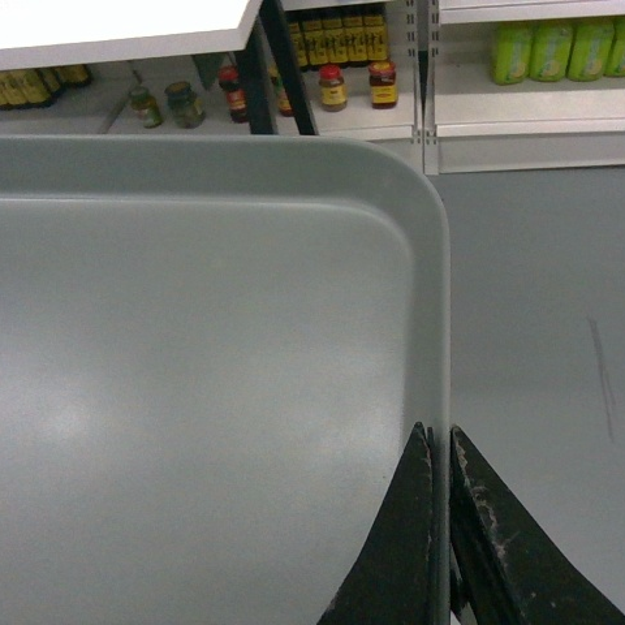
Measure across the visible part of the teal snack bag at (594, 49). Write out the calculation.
Physical size ≈ 9.5 cm
Endpoints: (573, 45), (608, 52)
Size in pixels = √((608 − 573)² + (52 − 45)²) = 36 px
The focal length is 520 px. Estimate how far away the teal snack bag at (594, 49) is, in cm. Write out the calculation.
Distance from the camera = focal length × physical size ÷ size in pixels = 520 × 9.5 ÷ 36 = 137.2 cm
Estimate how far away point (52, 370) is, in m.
0.120
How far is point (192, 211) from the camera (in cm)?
14.7
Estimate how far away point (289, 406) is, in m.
0.113
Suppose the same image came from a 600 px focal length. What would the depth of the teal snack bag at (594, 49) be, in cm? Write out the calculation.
Distance from the camera = focal length × physical size ÷ size in pixels = 600 × 9.5 ÷ 36 = 158.3 cm
